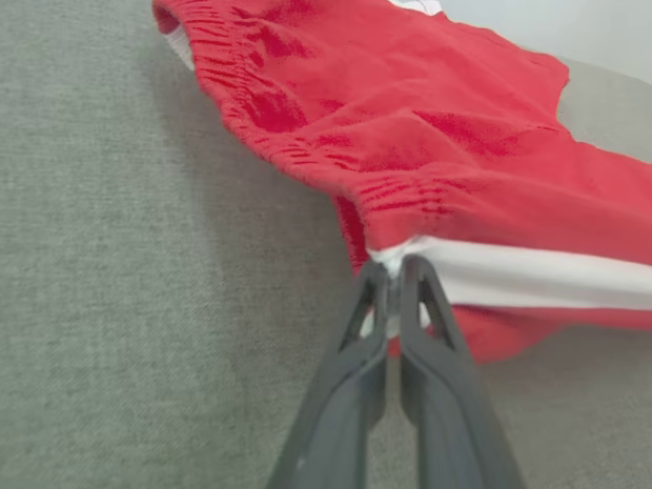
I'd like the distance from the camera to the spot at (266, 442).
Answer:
approximately 15 centimetres
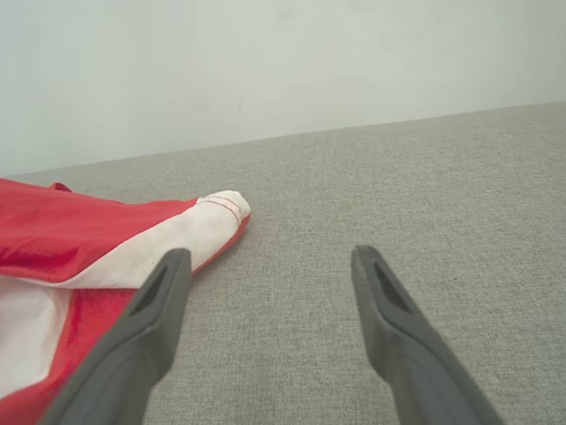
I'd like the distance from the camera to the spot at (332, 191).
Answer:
approximately 30 centimetres
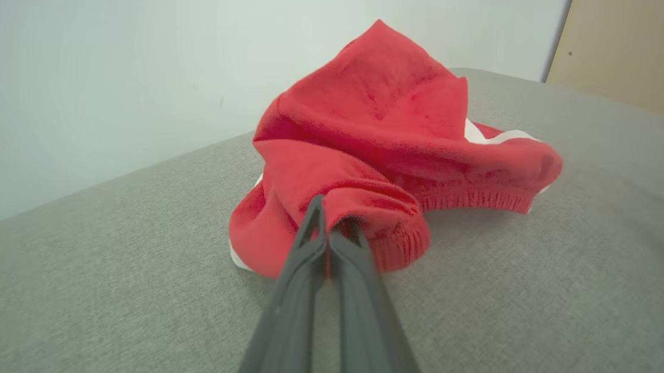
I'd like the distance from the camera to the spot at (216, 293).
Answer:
approximately 17 centimetres
